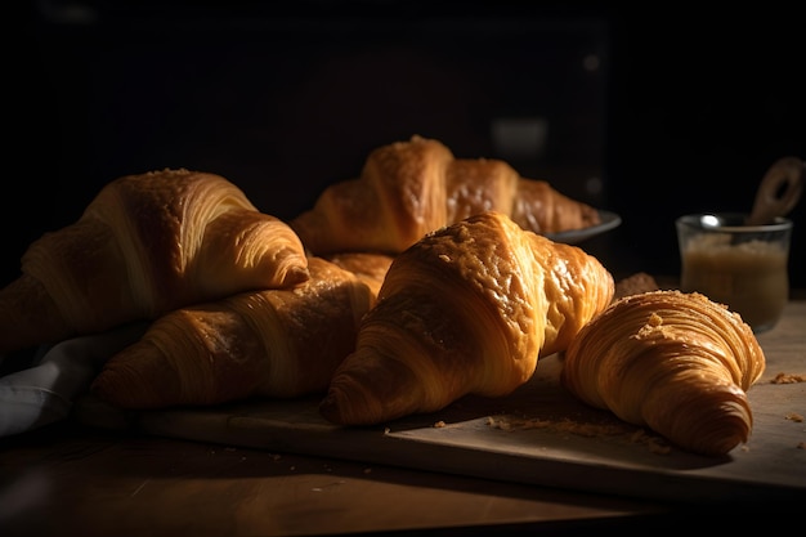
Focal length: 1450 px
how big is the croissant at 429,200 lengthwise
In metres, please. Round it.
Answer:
My estimate is 0.16 metres.
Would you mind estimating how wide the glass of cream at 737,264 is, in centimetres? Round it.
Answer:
Roughly 7 centimetres.
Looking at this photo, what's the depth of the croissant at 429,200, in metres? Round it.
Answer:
Roughly 0.73 metres from the viewpoint.
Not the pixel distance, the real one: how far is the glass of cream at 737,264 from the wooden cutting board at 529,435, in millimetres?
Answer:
Roughly 198 millimetres in a straight line.
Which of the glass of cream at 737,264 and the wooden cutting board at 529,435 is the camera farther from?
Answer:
I think the glass of cream.
